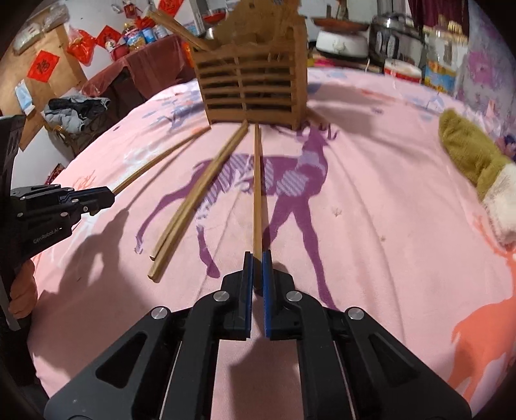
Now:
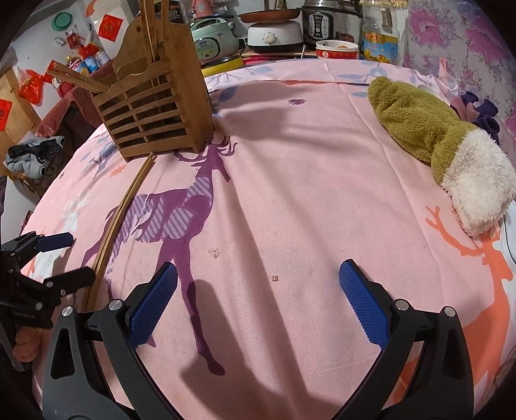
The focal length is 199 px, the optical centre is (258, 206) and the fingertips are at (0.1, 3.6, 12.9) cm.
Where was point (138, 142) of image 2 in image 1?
[233, 108]
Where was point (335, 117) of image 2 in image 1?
[409, 131]
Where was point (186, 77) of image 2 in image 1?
[300, 61]
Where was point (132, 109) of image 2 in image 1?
[239, 74]
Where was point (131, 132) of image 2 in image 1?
[228, 96]
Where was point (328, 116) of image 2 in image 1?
[404, 129]
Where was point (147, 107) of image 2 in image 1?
[258, 76]
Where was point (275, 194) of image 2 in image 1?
[378, 178]
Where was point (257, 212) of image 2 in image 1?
[366, 187]
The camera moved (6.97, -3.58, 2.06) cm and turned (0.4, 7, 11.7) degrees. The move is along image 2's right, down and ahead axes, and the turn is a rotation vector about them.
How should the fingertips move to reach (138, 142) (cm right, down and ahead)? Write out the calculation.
Same point in image 1: (233, 108)
Lens distortion: too large to triangulate
Depth by eye ≈ 22.6 cm
Right of the camera ≈ -16.4 cm
Down from the camera ≈ -8.7 cm
From the fingertips = (right, down, depth) - fingertips = (-16.4, -8.7, 22.6) - (0.1, 3.6, 12.9) = (-16.5, -12.3, 9.7) cm
Between the fingers? no
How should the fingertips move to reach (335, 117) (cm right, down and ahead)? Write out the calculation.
Same point in image 1: (409, 131)
Lens distortion: too large to triangulate
Depth by eye ≈ 21.0 cm
Right of the camera ≈ 9.3 cm
Down from the camera ≈ -10.7 cm
From the fingertips = (right, down, depth) - fingertips = (9.3, -10.7, 21.0) - (0.1, 3.6, 12.9) = (9.2, -14.3, 8.1) cm
Between the fingers? no
